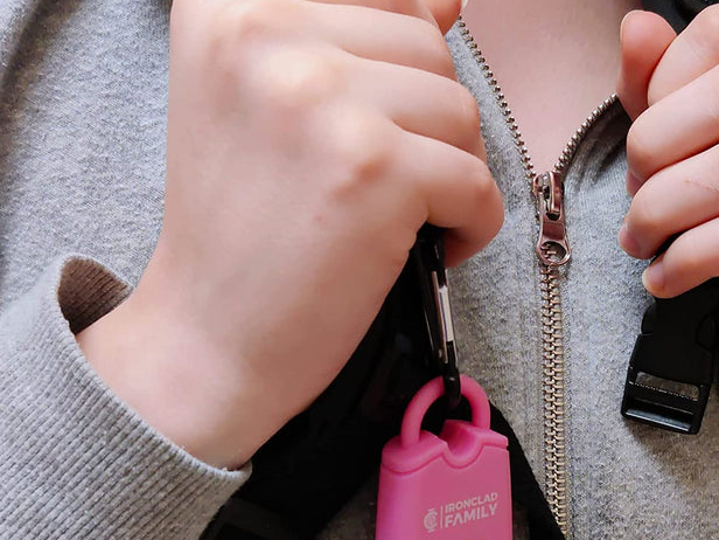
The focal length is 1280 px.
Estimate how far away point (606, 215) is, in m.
0.417
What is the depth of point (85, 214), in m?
0.367
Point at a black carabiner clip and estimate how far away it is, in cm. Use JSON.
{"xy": [439, 310], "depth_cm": 35.1}
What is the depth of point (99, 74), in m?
0.378
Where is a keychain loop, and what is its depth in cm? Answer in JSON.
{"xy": [433, 396], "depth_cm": 35.6}
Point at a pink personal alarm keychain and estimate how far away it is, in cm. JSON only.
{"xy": [444, 499], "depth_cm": 35.3}
